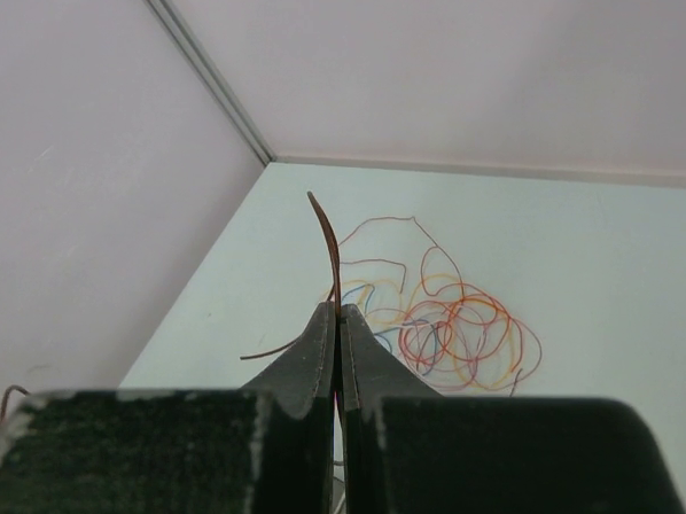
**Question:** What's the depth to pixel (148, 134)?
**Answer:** Depth: 32.0 inches.

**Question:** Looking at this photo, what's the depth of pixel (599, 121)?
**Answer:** Around 23.7 inches.

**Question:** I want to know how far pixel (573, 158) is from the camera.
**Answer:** Approximately 26.5 inches.

